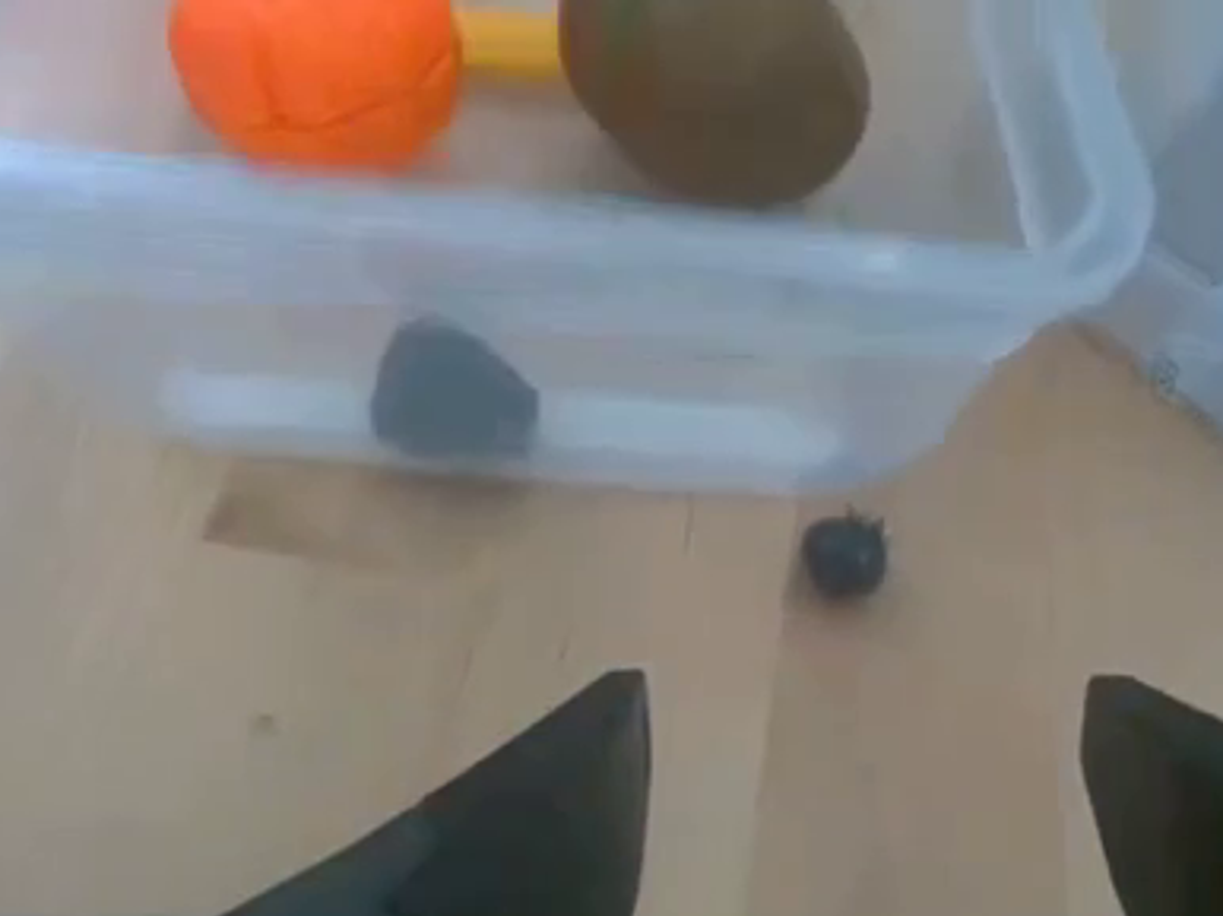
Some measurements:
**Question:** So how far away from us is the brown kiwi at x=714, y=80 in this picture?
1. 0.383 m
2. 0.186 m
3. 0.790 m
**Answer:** 2. 0.186 m

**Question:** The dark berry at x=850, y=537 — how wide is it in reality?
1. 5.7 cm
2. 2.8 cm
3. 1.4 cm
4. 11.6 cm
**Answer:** 3. 1.4 cm

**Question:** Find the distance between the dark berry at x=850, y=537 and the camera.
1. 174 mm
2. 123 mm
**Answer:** 1. 174 mm

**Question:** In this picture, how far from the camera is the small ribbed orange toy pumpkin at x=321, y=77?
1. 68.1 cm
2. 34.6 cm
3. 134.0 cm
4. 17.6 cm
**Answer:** 4. 17.6 cm

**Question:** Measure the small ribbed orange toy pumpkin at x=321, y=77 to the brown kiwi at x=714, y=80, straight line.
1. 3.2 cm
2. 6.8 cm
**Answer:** 2. 6.8 cm

